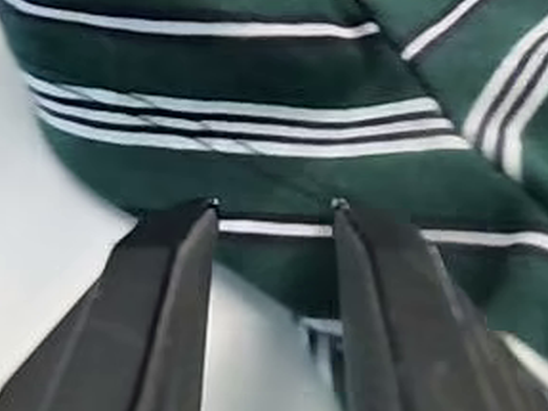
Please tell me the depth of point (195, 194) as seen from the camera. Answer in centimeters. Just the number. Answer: 11.2
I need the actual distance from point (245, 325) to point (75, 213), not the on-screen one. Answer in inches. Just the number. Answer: 1.8
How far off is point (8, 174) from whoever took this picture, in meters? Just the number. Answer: 0.131
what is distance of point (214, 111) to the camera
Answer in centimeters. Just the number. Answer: 11.3
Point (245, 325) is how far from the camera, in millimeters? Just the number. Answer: 116
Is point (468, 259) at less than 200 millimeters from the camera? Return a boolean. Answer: True
